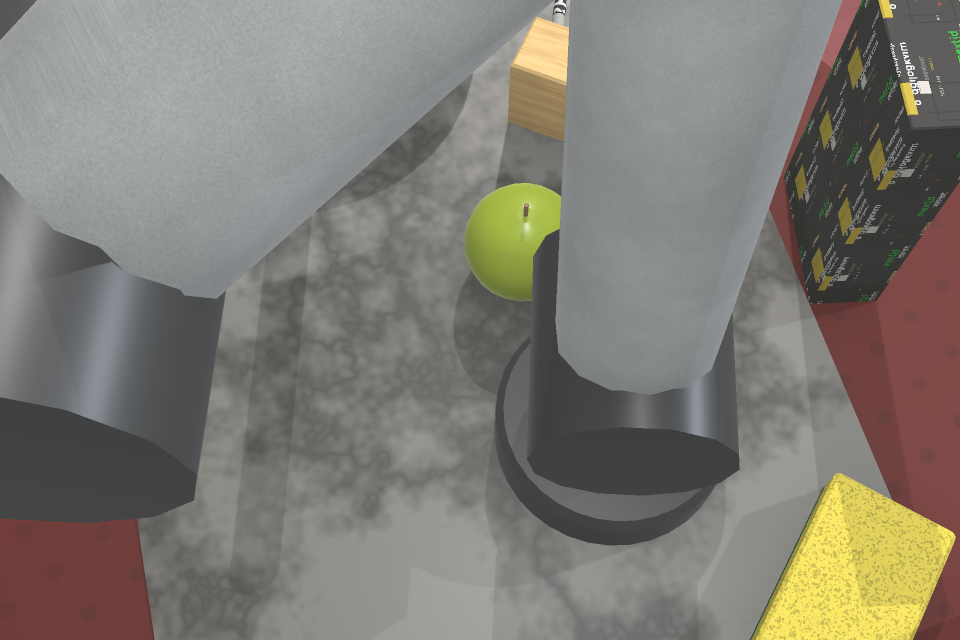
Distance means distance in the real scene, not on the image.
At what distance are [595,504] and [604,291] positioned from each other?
193 millimetres

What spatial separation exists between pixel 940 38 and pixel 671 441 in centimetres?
22.2

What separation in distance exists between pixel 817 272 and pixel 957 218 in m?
0.108

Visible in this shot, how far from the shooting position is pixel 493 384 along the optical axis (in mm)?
652

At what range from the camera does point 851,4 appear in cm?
195.0

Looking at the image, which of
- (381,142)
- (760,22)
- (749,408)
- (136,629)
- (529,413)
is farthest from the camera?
(749,408)

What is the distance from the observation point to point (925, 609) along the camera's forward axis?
579mm

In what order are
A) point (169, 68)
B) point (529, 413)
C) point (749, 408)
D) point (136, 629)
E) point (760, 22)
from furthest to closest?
point (749, 408), point (136, 629), point (529, 413), point (760, 22), point (169, 68)

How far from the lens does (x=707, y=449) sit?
1.655 feet

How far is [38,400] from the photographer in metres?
0.224

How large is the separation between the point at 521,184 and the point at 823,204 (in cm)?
16.2

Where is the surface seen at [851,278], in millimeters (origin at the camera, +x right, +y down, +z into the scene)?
(201, -22, 650)

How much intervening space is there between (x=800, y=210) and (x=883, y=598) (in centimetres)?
22.3

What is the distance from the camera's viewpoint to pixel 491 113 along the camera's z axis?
2.387 feet

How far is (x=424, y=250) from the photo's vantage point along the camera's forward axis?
68.7cm

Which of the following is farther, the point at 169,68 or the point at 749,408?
the point at 749,408

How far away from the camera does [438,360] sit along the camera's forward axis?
2.159 ft

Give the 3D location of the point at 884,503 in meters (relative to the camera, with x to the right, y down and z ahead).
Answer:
(0.202, 0.092, 0.600)

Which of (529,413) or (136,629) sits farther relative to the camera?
(136,629)

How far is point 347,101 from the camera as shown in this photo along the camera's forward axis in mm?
231

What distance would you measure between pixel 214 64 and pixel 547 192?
42.9 cm

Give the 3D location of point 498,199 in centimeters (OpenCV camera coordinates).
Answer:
(1.0, -6.4, 63.8)
